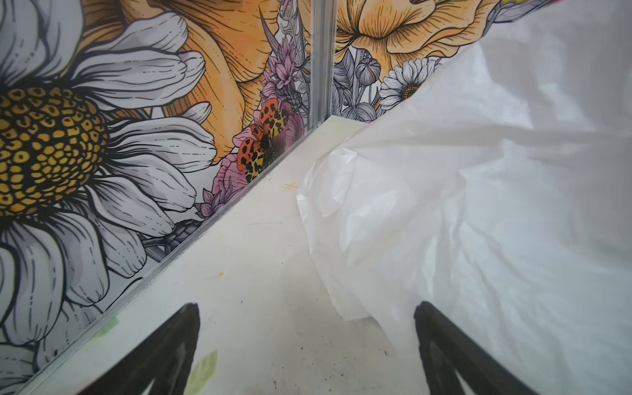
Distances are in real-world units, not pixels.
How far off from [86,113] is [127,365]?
0.695 feet

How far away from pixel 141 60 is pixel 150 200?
0.446 ft

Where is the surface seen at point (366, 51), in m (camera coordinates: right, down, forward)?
(0.115, -0.257, 0.441)

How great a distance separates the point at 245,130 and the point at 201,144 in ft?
0.27

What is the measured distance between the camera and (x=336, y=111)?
1.779 ft

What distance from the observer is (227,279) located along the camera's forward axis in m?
0.23

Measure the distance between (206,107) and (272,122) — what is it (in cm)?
14.4

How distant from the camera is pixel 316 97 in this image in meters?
0.51

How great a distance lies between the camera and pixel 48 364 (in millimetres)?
209

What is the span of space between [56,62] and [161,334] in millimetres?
211

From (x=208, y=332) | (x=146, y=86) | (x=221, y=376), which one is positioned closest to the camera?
(x=221, y=376)

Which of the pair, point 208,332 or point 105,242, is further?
point 105,242

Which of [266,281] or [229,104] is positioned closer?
[266,281]

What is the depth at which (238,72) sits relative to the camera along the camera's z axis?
309mm

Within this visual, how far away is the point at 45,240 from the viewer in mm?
187

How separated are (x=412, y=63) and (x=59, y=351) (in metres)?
0.61

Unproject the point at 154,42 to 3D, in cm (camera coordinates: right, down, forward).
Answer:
(-14.6, -13.2, 21.2)

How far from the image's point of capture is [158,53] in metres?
0.22

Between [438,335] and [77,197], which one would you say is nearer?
[438,335]

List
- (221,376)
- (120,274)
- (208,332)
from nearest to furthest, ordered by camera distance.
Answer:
(221,376) → (208,332) → (120,274)

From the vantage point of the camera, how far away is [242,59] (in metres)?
0.31

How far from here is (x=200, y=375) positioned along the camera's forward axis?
172mm

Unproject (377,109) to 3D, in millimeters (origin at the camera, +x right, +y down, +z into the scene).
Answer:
(153, -167, 489)
